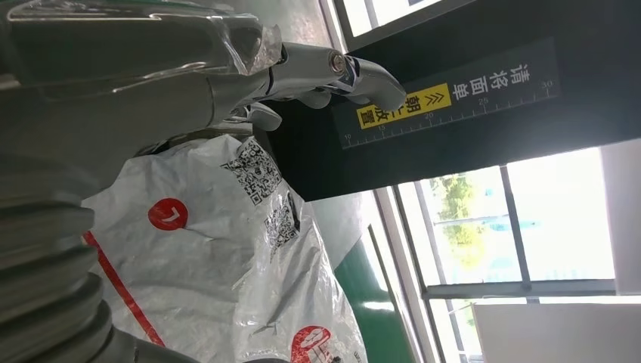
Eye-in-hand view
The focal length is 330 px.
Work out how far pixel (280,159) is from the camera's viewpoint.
40.9 centimeters

